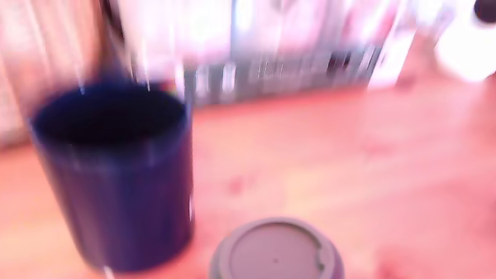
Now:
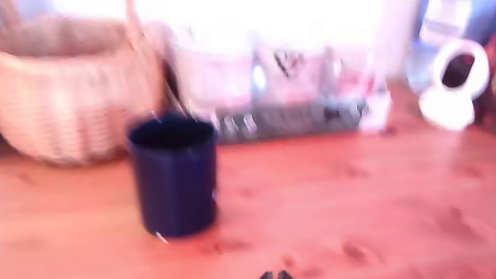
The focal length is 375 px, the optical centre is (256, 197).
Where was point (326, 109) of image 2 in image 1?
[333, 57]
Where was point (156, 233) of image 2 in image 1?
[104, 269]
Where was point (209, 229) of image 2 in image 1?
[185, 253]
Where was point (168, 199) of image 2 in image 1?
[116, 226]
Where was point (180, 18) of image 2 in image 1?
out of view
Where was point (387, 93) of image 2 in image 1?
[409, 31]
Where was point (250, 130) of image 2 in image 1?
[227, 89]
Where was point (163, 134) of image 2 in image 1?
[100, 110]
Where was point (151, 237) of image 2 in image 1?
[97, 274]
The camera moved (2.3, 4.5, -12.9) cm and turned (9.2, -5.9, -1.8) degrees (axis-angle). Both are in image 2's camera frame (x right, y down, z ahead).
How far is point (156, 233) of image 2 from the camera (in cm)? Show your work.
Match in image 1: (104, 269)
Lens distortion: small
Corrected for the turn = (104, 269) rotated by (-9.2, 5.9, 1.8) degrees = (139, 326)
Parallax in y = 326 − 233 = 93 px
Pixels from centre = 326 − 197 = 129 px
Depth = (focal length × move down − pixels from centre × move ahead) ÷ parallax = (375 × 4.5 − 129 × (-12.9)) ÷ 93 = (1687.5 − (-1664.1)) ÷ 93 = 3351.6 ÷ 93 = 36.0 cm
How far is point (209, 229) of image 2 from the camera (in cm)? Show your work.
Match in image 1: (185, 253)
Lens distortion: small
Corrected for the turn = (185, 253) rotated by (-9.2, 5.9, 1.8) degrees = (220, 314)
Parallax in y = 314 − 229 = 85 px
Pixels from centre = 314 − 197 = 117 px
Depth = (focal length × move down − pixels from centre × move ahead) ÷ parallax = (375 × 4.5 − 117 × (-12.9)) ÷ 85 = (1687.5 − (-1509.3)) ÷ 85 = 3196.8 ÷ 85 = 37.6 cm
